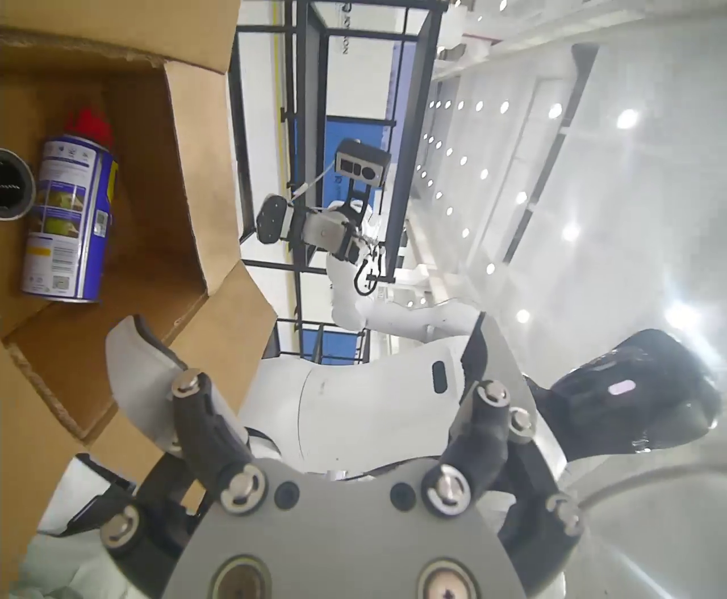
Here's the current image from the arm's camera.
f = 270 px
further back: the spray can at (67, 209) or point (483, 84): Point (483, 84).
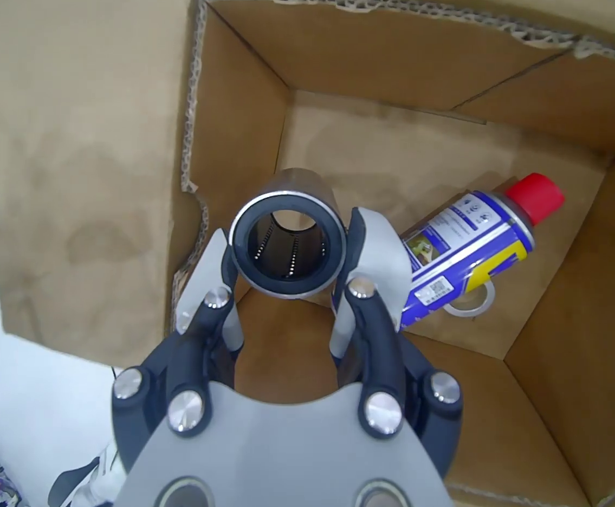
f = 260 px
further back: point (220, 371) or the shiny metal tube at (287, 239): The shiny metal tube at (287, 239).
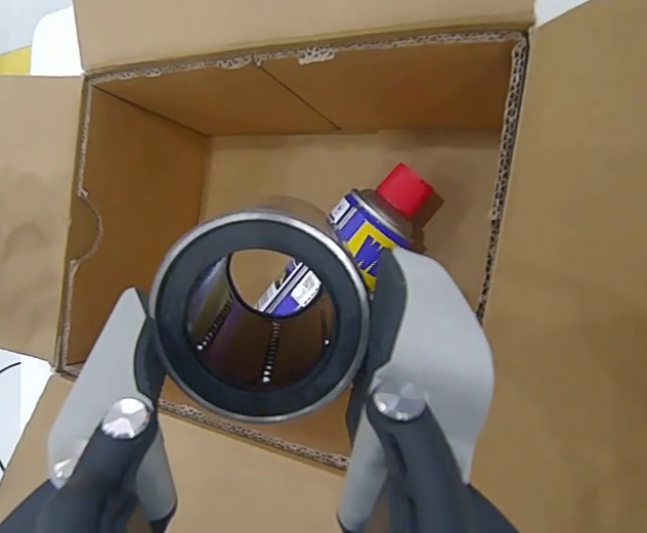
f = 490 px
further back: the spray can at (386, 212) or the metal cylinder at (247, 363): The spray can.
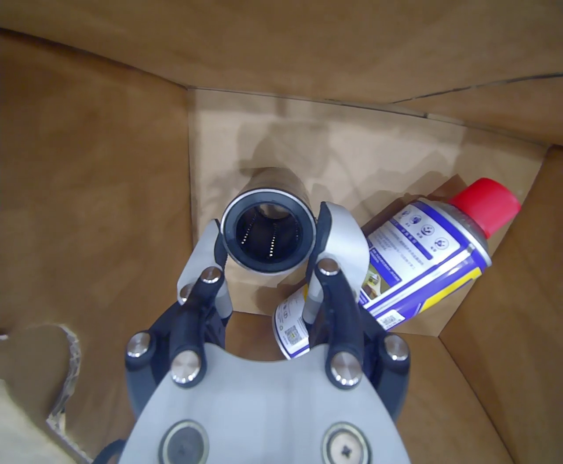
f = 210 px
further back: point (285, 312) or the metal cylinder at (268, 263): Point (285, 312).
